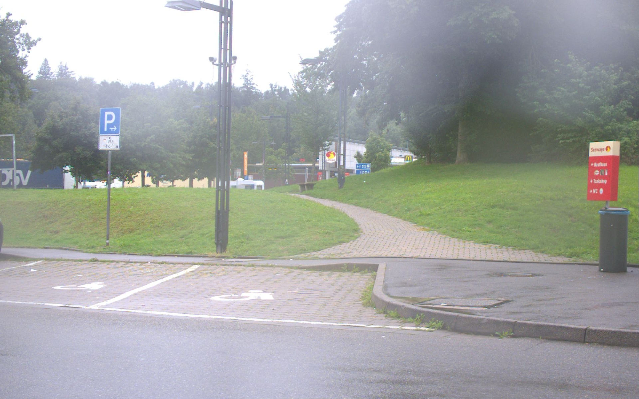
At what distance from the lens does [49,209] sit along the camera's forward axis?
31.0 m

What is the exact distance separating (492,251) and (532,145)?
92.8ft

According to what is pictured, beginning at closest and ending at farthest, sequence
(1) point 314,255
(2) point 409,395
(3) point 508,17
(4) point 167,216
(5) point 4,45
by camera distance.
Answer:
(2) point 409,395
(1) point 314,255
(4) point 167,216
(3) point 508,17
(5) point 4,45

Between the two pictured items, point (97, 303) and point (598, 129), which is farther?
point (598, 129)

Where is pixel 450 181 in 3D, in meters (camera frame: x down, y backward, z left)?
(-0.49, -38.96, -4.55)

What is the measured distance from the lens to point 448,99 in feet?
167

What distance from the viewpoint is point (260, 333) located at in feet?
39.3

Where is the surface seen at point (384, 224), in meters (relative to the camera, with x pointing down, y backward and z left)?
(0.72, -28.12, -1.67)

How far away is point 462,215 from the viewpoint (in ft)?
93.6

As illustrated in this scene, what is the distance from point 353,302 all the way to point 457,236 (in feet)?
34.3

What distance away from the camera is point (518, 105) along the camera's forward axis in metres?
49.2

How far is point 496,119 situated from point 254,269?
31975 mm

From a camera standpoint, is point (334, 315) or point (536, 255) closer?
point (334, 315)

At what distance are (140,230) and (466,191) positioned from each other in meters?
10.5

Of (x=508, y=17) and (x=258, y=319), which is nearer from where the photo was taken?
(x=258, y=319)

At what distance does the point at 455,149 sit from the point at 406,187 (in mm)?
10582

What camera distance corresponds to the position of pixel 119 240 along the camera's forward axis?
25.7 metres

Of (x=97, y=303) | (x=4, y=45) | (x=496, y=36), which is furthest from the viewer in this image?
(x=4, y=45)

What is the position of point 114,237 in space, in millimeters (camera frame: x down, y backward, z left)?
(1018, -27715, 4936)

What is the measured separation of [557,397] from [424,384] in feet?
3.47

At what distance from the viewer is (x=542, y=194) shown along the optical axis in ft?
99.4

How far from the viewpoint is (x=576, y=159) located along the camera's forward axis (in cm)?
4180

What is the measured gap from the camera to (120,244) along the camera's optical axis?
2558 cm
